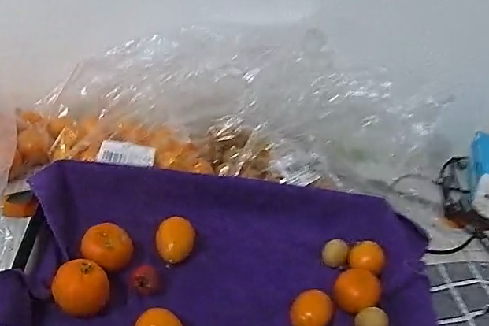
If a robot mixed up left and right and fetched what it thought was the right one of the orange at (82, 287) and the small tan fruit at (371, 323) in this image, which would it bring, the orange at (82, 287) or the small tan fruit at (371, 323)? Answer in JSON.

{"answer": "the orange"}

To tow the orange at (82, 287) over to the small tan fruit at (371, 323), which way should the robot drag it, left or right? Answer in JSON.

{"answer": "right"}

